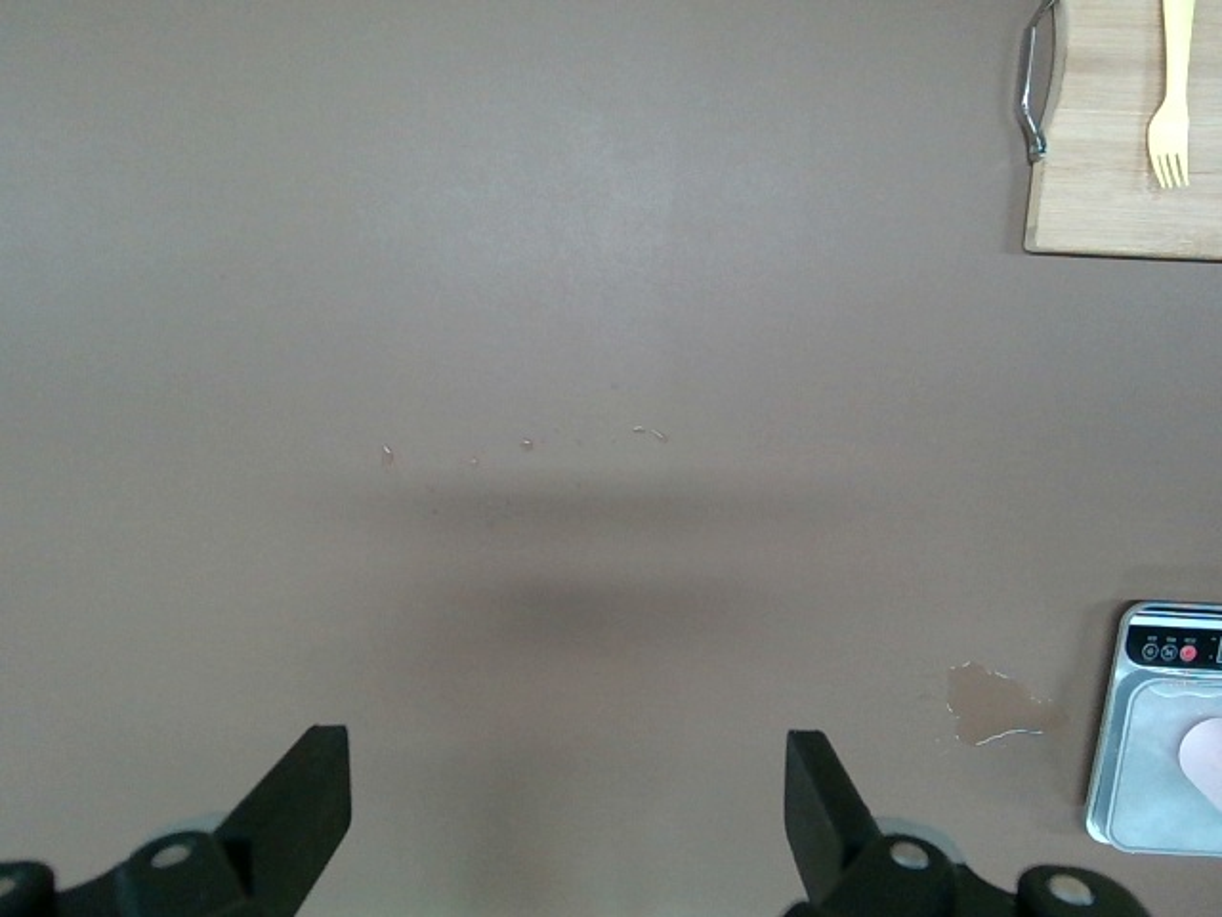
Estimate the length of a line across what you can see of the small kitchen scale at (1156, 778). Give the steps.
True size: about 19.8 cm
Edge pixels: (1154, 602), (1154, 853)
Size in the image = 853 - 602 = 251 px
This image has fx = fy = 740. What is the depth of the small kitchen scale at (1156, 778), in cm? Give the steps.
Depth = focal length * true size / size in the image = 740 * 19.8 / 251 = 58.4 cm
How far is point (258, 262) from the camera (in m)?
0.520
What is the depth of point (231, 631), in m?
0.570
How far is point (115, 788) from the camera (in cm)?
59.4
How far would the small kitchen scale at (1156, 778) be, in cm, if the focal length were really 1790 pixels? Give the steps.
Depth = focal length * true size / size in the image = 1790 * 19.8 / 251 = 141.2 cm
